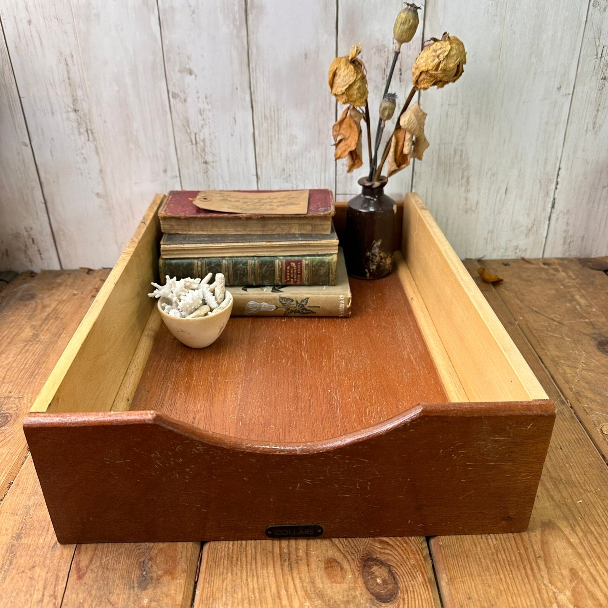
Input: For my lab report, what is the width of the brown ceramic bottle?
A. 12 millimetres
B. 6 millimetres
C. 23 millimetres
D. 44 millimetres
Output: D.
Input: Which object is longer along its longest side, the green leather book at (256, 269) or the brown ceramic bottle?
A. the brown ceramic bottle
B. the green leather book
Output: B.
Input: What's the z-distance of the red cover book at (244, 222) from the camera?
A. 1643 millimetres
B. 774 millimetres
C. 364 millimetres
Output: B.
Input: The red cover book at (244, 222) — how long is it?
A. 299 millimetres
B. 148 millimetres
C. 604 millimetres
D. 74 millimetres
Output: B.
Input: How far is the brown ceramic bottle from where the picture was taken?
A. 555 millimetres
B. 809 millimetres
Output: B.
